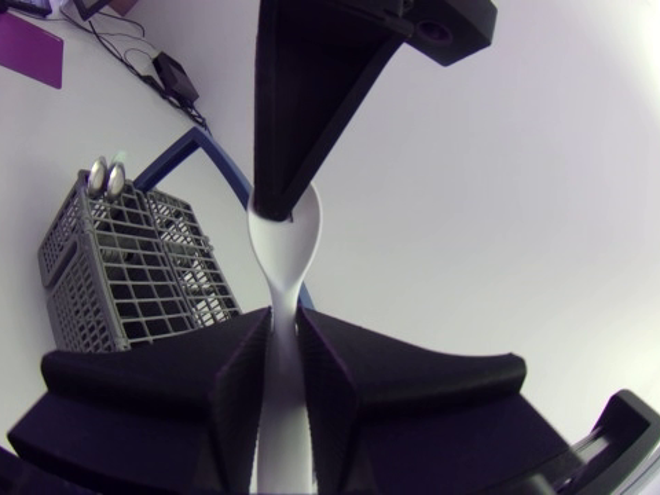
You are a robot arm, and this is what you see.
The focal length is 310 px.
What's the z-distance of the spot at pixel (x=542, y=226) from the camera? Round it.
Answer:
roughly 62 cm
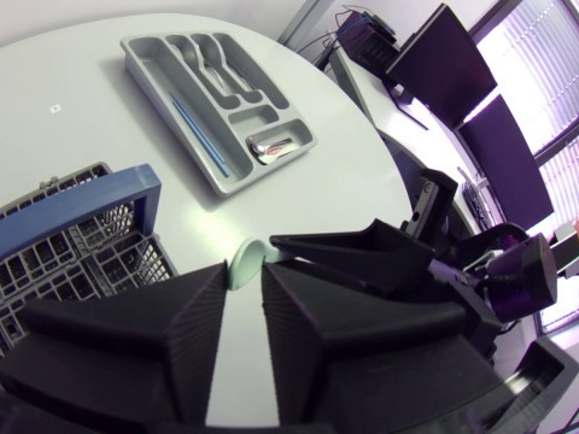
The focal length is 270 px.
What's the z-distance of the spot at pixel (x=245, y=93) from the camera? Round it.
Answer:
roughly 52 cm
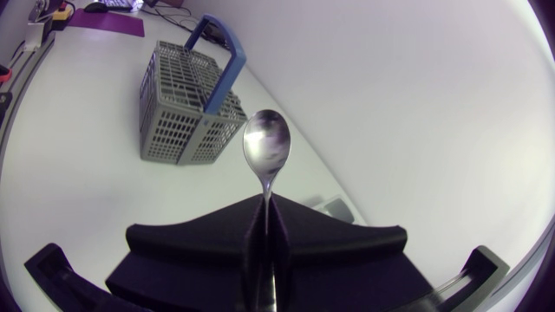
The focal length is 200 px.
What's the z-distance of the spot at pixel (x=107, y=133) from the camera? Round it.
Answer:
roughly 24 cm
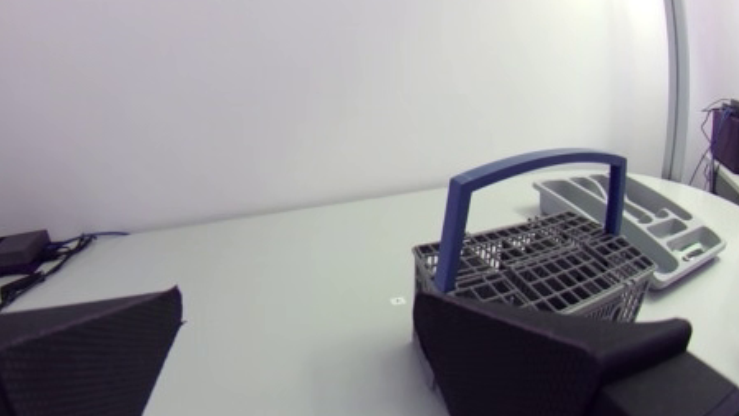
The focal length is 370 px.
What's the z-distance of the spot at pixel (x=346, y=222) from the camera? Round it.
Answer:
roughly 71 cm
